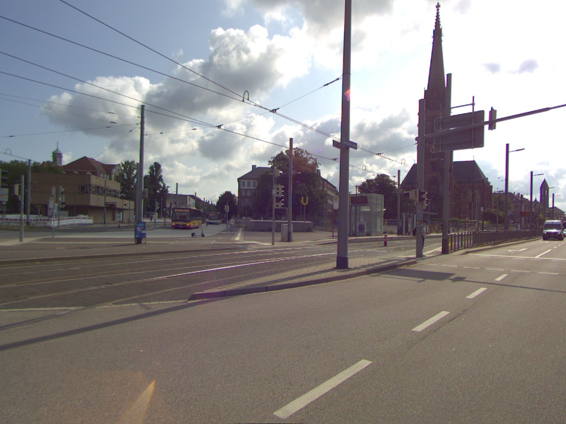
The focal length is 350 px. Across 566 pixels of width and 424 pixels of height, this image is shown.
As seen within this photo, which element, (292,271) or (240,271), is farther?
(240,271)

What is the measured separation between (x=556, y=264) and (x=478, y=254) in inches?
140

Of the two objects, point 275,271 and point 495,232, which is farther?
point 495,232

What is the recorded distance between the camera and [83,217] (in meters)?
48.0

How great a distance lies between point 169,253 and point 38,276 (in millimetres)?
5938

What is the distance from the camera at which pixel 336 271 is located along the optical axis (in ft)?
30.9

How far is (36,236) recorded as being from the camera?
65.4ft

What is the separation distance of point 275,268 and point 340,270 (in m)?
2.20

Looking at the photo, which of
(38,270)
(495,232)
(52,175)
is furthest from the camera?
(52,175)

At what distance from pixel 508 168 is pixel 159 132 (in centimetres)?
3234

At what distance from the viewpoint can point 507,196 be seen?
3445cm

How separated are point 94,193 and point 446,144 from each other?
174ft

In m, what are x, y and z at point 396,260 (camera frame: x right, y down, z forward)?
(3.87, 1.62, 12.10)

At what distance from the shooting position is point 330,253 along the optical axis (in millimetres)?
16136

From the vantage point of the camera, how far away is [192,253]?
1435 cm

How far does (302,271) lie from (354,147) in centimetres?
463

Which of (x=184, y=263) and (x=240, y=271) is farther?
(x=184, y=263)

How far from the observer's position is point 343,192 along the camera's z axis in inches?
1188

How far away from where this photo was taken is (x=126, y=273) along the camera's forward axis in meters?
9.00

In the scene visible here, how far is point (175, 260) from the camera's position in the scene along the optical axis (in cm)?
1196

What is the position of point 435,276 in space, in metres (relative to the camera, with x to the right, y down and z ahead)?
(4.08, 1.67, 9.44)

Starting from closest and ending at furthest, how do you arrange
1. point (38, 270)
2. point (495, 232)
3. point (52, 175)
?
1. point (38, 270)
2. point (495, 232)
3. point (52, 175)

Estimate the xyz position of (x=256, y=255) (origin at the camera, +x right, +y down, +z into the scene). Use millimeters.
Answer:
(-1106, 1736, 14464)
